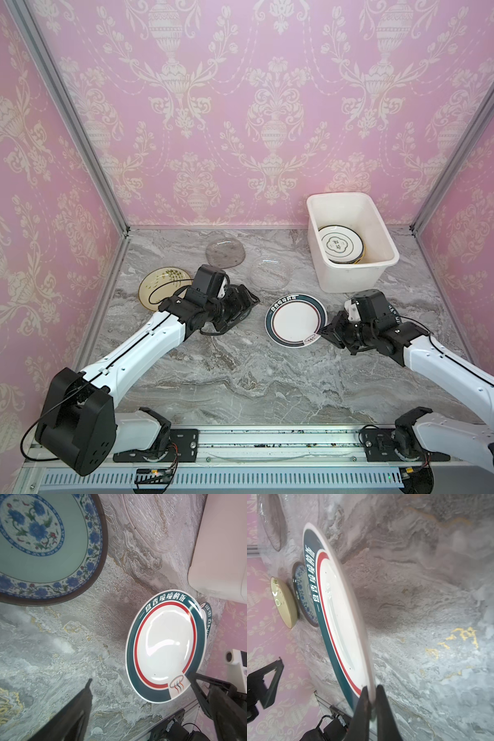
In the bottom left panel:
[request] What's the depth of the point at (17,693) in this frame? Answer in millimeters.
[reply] About 191 millimeters
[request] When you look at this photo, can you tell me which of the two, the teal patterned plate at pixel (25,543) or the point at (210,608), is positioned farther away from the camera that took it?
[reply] The point at (210,608)
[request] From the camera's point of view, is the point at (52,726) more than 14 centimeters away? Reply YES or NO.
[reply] NO
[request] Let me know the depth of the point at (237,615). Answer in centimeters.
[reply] About 57.8 centimeters
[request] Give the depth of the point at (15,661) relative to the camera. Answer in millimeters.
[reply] About 183 millimeters
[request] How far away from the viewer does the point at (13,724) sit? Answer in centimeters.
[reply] About 19.7 centimeters
